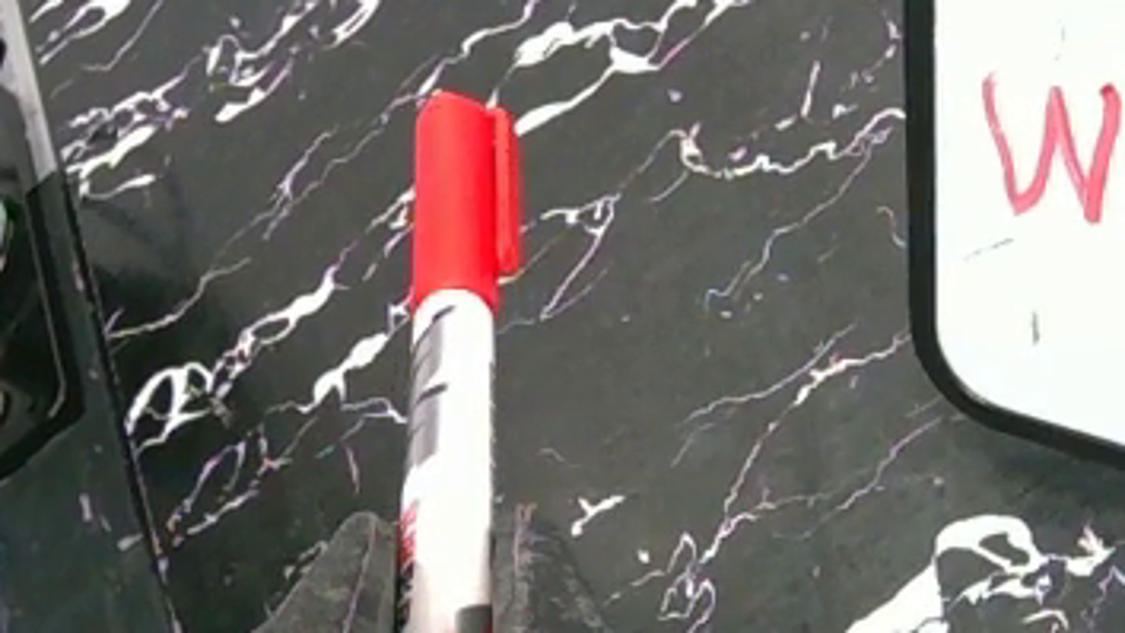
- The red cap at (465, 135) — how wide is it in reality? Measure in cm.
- Maybe 1.4 centimeters.
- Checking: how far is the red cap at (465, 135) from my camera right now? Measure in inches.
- The camera is 7.4 inches from the red cap at (465, 135).
